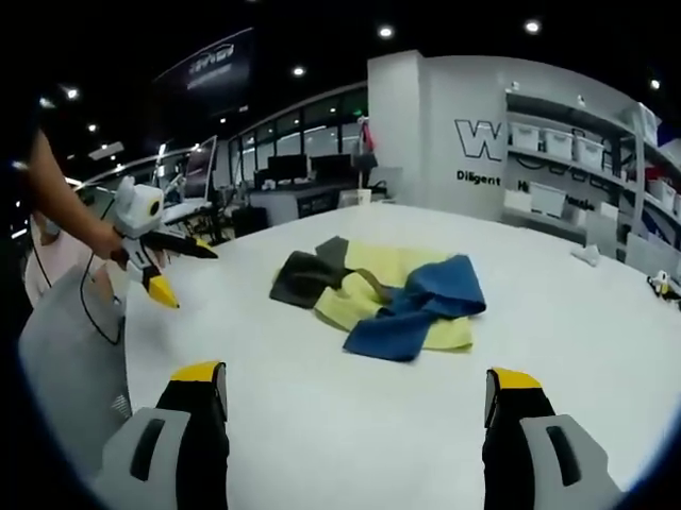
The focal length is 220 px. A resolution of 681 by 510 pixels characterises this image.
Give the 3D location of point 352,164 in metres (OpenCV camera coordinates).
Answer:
(0.002, -1.249, 2.567)

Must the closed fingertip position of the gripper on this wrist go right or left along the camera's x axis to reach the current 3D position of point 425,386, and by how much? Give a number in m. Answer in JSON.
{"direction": "right", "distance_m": 0.062}

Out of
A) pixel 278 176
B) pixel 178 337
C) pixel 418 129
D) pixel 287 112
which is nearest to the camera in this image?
pixel 178 337

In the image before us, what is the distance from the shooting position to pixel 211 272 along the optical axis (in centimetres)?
44.5

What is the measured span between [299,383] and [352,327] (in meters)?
0.102

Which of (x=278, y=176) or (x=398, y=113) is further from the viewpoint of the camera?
(x=278, y=176)

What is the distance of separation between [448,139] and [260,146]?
4.681 metres

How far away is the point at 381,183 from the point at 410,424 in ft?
8.015

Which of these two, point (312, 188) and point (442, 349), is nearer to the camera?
point (442, 349)

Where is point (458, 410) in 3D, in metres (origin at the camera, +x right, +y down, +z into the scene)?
(0.100, 0.137, 0.164)

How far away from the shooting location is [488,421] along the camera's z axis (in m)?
0.066

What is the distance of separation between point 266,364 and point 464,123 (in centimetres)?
280.7

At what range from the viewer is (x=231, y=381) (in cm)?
19.6

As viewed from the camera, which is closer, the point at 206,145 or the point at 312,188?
the point at 206,145

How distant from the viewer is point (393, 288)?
36.0cm

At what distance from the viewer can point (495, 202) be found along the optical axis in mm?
2075

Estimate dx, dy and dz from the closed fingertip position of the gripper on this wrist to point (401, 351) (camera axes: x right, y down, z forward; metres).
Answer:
(0.045, 0.042, 0.112)

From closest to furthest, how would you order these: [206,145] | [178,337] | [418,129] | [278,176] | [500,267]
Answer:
1. [178,337]
2. [500,267]
3. [206,145]
4. [418,129]
5. [278,176]

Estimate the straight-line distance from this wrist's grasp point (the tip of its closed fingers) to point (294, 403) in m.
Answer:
0.115

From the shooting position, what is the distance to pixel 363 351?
245 mm

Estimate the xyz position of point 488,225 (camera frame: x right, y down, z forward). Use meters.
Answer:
(0.550, -0.162, 0.781)

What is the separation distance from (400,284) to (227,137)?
7.017 metres

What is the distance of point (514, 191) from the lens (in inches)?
59.11

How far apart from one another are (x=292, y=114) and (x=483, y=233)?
481.1 cm

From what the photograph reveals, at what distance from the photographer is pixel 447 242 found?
1.912 ft

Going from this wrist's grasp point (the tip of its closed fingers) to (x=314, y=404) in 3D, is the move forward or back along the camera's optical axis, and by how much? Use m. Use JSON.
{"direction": "forward", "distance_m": 0.054}

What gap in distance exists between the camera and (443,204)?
247.9 cm
